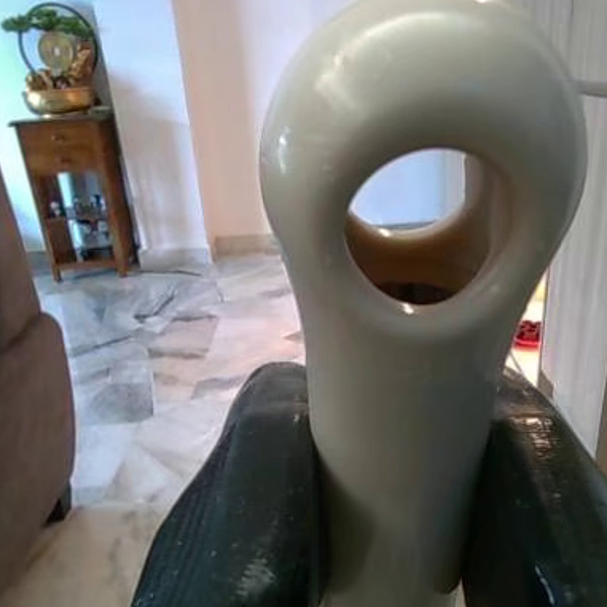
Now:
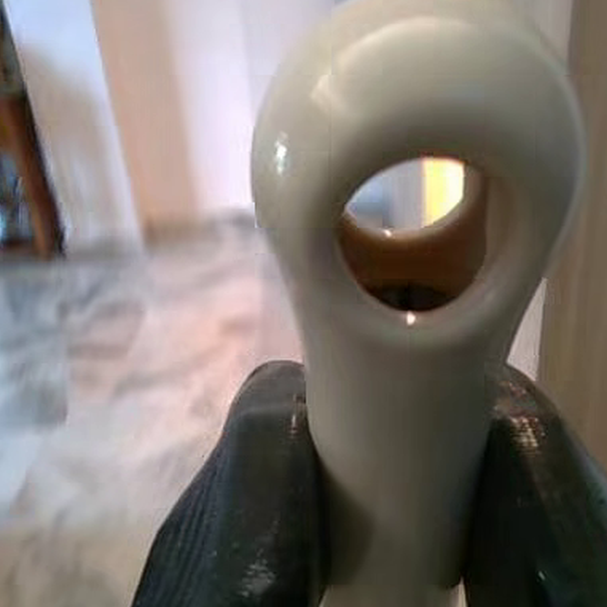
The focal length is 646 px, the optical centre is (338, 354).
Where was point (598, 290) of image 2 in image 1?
out of view
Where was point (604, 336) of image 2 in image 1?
out of view
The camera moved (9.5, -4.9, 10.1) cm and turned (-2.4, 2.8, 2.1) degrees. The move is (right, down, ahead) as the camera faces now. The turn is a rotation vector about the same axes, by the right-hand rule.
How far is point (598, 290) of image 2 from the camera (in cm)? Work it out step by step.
In image 1: out of view, so can't triangulate
Estimated depth ≈ 103.2 cm
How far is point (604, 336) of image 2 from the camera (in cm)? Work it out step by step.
In image 1: out of view, so can't triangulate
Estimated depth ≈ 107.2 cm
